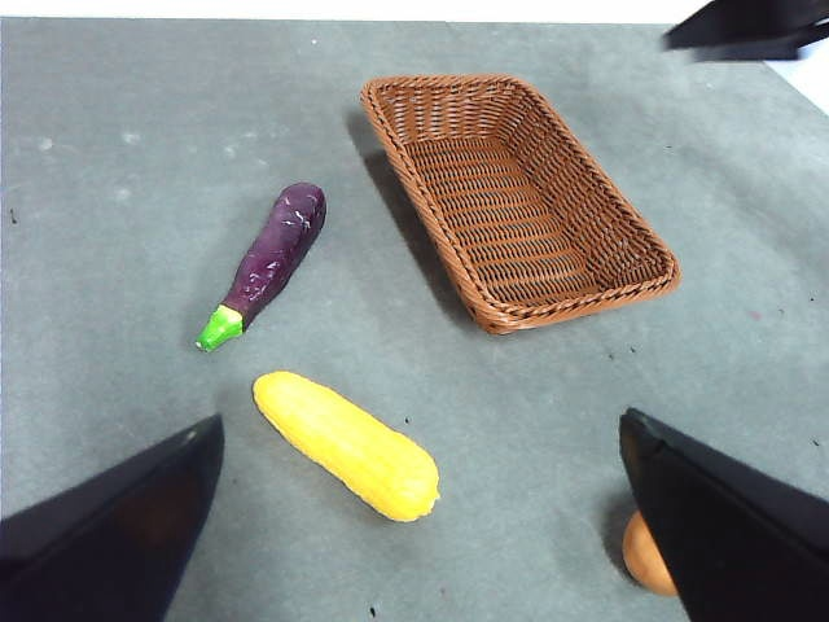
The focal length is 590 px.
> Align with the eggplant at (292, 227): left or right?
Left, that's it.
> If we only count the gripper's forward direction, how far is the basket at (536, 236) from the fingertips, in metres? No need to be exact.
0.43m ahead.
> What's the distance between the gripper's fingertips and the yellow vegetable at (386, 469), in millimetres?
220mm from the fingertips.
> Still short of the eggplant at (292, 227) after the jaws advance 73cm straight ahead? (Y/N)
N
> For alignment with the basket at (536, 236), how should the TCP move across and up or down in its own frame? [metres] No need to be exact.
You'd move 0.11m to the right and 0.06m down.
